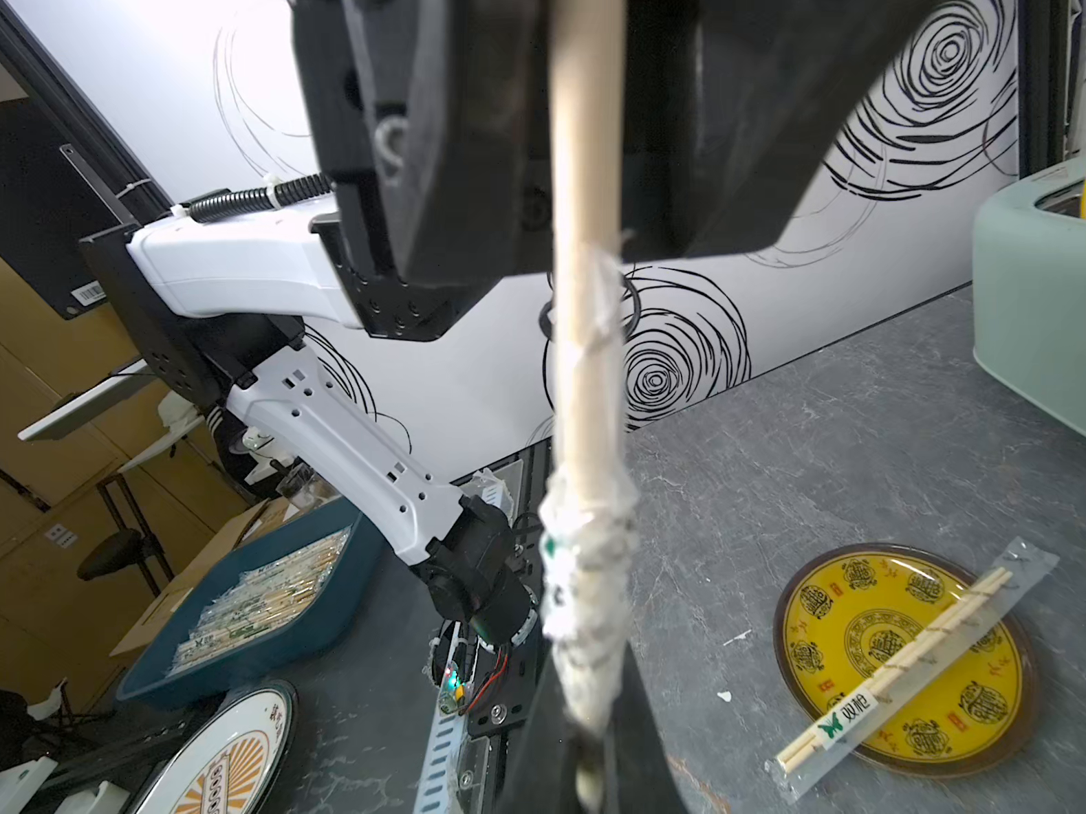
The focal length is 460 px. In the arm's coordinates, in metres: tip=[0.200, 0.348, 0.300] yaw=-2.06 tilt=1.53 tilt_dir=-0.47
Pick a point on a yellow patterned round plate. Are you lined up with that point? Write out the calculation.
Yellow patterned round plate: at (864, 597)
Where the gripper would land if lowered straight down: below the picture
Gap right in the picture: about 0.108 m
Gap up in the picture: about 0.188 m
Picture right, in the arm's axes = (cos(yaw), sin(yaw)) = (cos(-2.06), sin(-2.06)) = (-0.470, -0.883)
Picture up, in the arm's axes = (-sin(yaw), cos(yaw)) = (0.883, -0.470)
Move = gap right * picture right + gap up * picture up = 0.108 * (-0.470, -0.883) + 0.188 * (0.883, -0.470) = (0.115, -0.184) m
Goal = tip + move = (0.200, 0.348) + (0.115, -0.184) = (0.315, 0.164) m
Distance to move = sqrt(0.115^2 + (-0.184)^2) = 0.217 m
Lined up (within 0.02 m)? 0.217 >= 0.02, so no
